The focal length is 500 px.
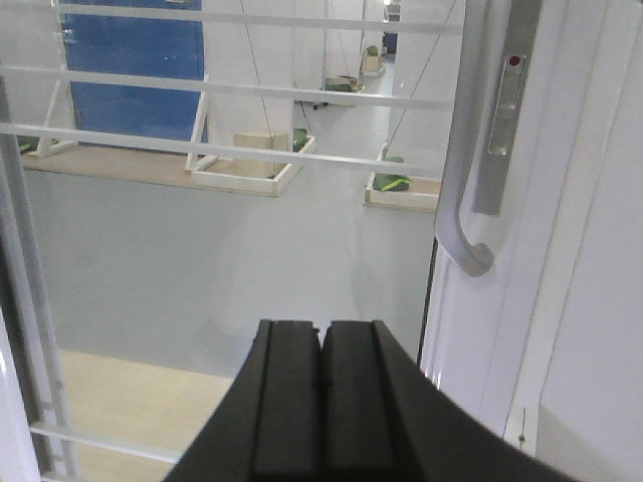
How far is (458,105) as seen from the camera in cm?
42.0

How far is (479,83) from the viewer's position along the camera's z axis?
409mm

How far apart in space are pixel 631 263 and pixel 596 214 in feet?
0.217

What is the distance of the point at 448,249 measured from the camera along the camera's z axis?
477 mm

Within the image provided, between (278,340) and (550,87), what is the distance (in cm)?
42.5

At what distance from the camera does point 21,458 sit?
2.796 feet

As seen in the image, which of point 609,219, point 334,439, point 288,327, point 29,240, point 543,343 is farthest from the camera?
point 29,240

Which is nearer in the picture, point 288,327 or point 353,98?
point 288,327

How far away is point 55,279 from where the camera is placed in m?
0.712

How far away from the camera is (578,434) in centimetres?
60.0

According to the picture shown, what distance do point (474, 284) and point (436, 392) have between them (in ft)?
1.562

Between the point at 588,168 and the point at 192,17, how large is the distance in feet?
1.343

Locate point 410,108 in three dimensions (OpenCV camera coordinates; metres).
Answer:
(0.095, -0.117, 0.496)

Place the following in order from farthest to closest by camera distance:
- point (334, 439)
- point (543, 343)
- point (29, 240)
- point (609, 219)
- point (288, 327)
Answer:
point (29, 240) > point (543, 343) > point (609, 219) > point (288, 327) > point (334, 439)

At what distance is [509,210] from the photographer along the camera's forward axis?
0.495 meters

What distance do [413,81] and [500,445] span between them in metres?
0.455

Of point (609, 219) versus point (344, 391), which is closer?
point (344, 391)

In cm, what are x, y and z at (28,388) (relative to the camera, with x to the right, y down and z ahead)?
(-45.2, 25.7, 79.4)

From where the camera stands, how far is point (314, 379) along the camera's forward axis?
0.300 feet

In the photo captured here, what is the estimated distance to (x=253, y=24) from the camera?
0.489 m

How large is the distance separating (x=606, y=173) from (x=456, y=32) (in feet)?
0.626

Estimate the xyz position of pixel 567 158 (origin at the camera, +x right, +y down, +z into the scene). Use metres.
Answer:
(0.232, -0.063, 0.459)

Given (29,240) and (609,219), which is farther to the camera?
(29,240)
